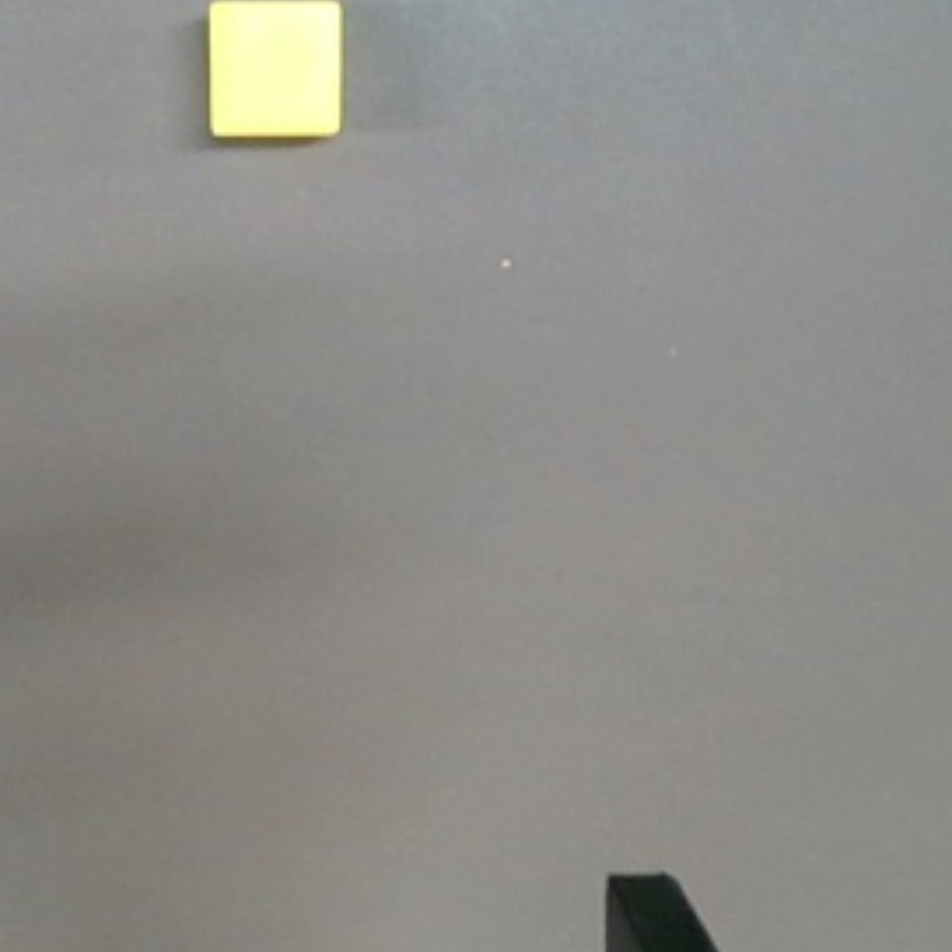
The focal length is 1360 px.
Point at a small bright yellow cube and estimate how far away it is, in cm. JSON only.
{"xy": [278, 47], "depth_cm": 50.9}
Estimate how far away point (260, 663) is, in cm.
60.7
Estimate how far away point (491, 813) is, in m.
0.623
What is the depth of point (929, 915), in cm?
63.4
